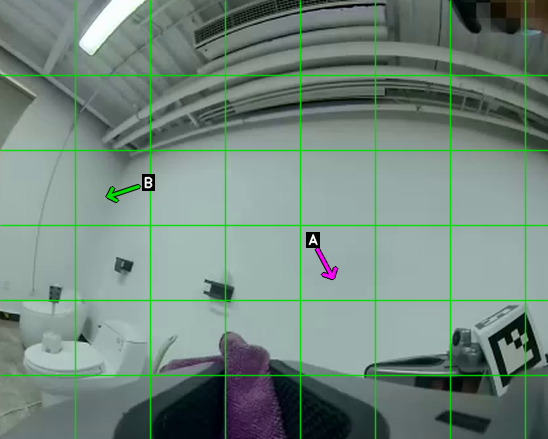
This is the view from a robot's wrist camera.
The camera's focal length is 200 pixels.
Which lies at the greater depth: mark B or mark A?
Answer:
mark B
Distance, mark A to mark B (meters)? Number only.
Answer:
2.90
